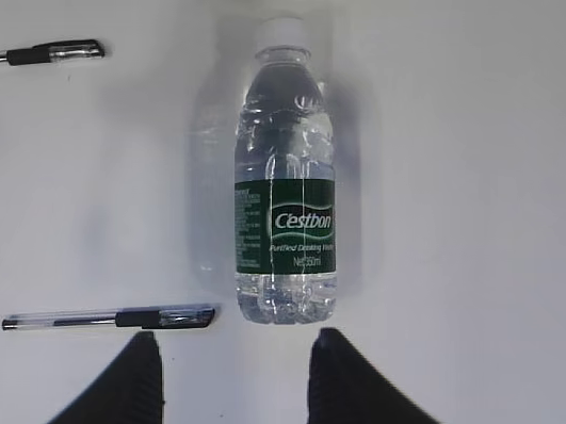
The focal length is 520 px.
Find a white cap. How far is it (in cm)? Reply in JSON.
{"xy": [278, 32], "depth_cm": 30.2}
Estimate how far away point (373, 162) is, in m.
0.34
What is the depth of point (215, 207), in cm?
35.2
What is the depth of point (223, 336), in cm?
35.4
